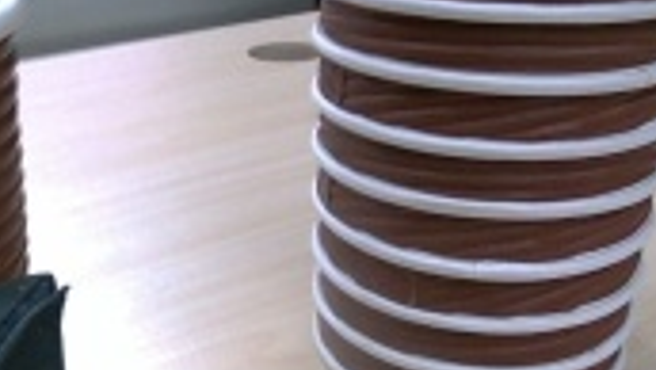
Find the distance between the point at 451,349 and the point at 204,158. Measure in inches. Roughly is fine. 8
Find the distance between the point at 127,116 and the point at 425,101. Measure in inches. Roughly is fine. 11
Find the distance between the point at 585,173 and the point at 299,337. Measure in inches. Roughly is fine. 4
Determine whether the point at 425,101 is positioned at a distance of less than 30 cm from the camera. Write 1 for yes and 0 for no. 1
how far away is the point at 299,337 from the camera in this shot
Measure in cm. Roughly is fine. 24
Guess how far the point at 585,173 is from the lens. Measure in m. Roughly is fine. 0.18
